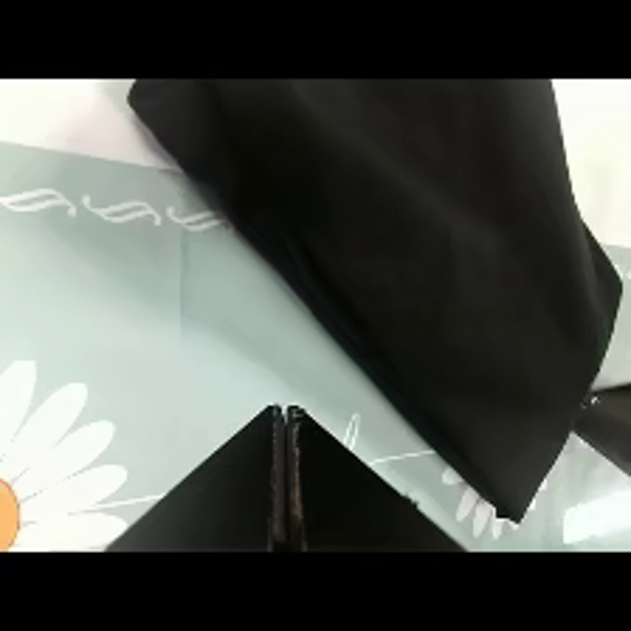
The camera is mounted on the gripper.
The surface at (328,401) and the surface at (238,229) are 9.7 centimeters apart.
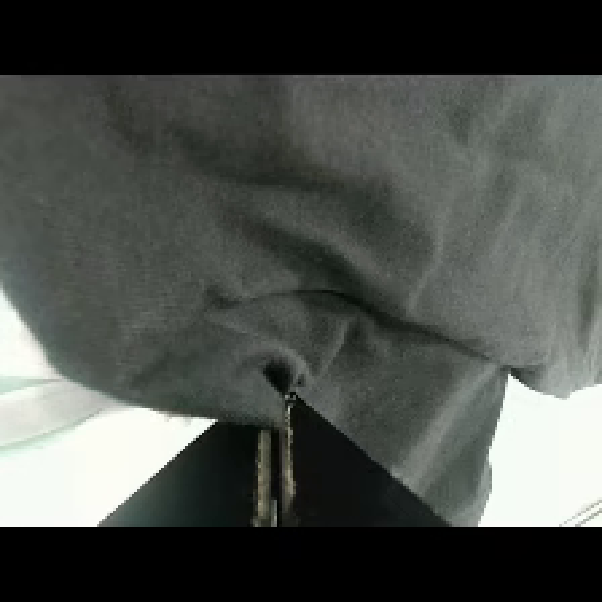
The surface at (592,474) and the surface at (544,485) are 6.6 centimeters apart.
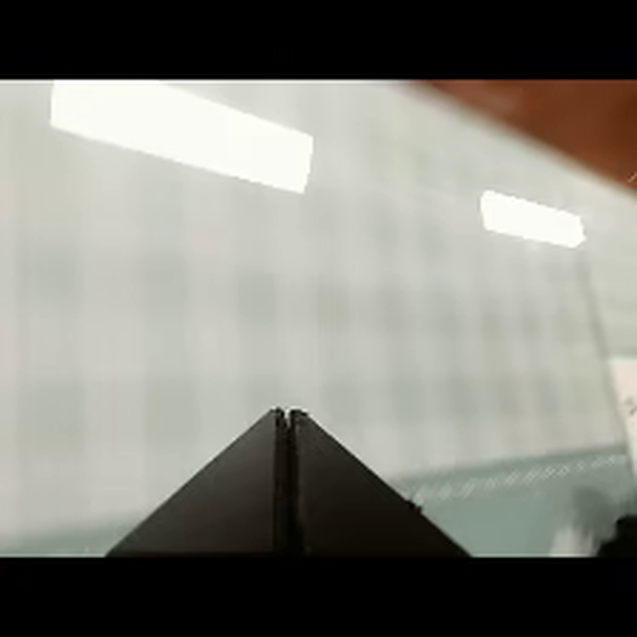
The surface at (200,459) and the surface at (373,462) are 14.2 centimeters apart.
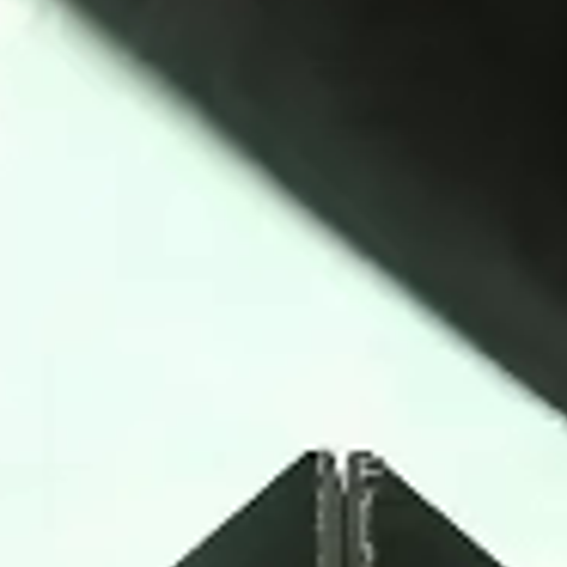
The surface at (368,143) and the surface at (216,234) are 4.8 centimeters apart.
